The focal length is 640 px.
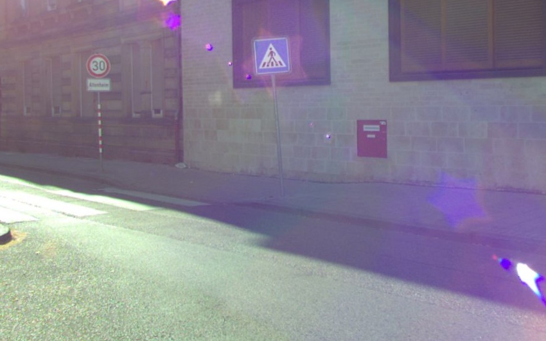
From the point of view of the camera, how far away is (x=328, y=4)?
12.9 meters

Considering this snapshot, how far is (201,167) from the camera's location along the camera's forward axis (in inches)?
642

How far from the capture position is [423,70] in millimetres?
11548

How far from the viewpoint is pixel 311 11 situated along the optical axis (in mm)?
13567

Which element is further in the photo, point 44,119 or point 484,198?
point 44,119

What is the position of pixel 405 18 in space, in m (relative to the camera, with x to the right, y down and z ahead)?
(2.51, -2.79, 11.86)

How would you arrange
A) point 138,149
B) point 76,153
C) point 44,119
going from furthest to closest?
point 44,119, point 76,153, point 138,149

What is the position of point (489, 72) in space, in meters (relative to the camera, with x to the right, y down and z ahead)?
(3.67, -1.61, 10.71)

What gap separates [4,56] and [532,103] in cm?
2264

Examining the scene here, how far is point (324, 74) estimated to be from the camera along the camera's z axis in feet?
44.5

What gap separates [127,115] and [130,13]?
9.65ft

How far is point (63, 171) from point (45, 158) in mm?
4552

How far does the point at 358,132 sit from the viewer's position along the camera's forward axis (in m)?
12.7

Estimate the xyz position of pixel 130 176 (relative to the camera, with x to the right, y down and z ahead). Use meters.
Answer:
(-3.34, 0.13, 15.19)

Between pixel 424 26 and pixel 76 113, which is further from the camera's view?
pixel 76 113

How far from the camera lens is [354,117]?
41.8 ft

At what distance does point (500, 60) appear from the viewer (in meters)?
10.8

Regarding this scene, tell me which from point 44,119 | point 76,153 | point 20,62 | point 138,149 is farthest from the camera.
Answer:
point 20,62

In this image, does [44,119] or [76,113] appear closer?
[76,113]

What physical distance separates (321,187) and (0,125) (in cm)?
1971

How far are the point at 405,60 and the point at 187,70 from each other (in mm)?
6494

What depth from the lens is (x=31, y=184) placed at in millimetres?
13883

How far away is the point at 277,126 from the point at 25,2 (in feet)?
52.7
